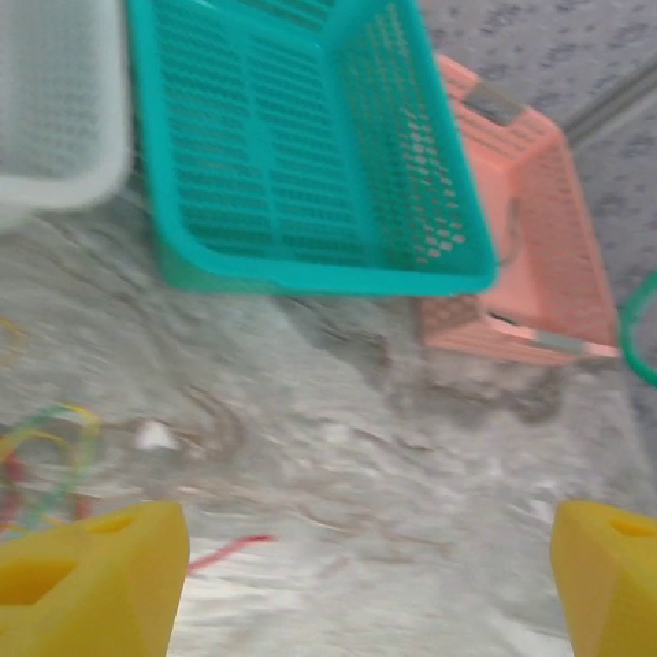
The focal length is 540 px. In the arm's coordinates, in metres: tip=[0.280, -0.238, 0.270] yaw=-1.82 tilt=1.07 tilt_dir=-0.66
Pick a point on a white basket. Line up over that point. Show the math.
White basket: at (23, 78)
Going straight down, the gripper lands at: (85, 585)
Offset right in the picture: about -0.106 m
Offset up in the picture: about 0.283 m
Picture right, in the arm's axes = (cos(yaw), sin(yaw)) = (cos(-1.82), sin(-1.82)) = (-0.247, -0.969)
Picture up, in the arm's axes = (-sin(yaw), cos(yaw)) = (0.969, -0.247)
Move = offset right * picture right + offset up * picture up = -0.106 * (-0.247, -0.969) + 0.283 * (0.969, -0.247) = (0.300, 0.033) m
Target = tip + move = (0.280, -0.238) + (0.300, 0.033) = (0.580, -0.205) m
Length of the move = sqrt(0.300^2 + 0.033^2) = 0.302 m
Already lined up (within 0.02 m)? 0.302 >= 0.02, so no
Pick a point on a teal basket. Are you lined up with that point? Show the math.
Teal basket: at (310, 174)
Going straight down, the gripper lands at: (85, 585)
Offset right in the picture: about 0.108 m
Offset up in the picture: about 0.334 m
Picture right, in the arm's axes = (cos(yaw), sin(yaw)) = (cos(-1.82), sin(-1.82)) = (-0.247, -0.969)
Picture up, in the arm's axes = (-sin(yaw), cos(yaw)) = (0.969, -0.247)
Move = offset right * picture right + offset up * picture up = 0.108 * (-0.247, -0.969) + 0.334 * (0.969, -0.247) = (0.297, -0.187) m
Target = tip + move = (0.280, -0.238) + (0.297, -0.187) = (0.577, -0.425) m
Length of the move = sqrt(0.297^2 + (-0.187)^2) = 0.351 m
Lined up (within 0.02 m)? 0.351 >= 0.02, so no
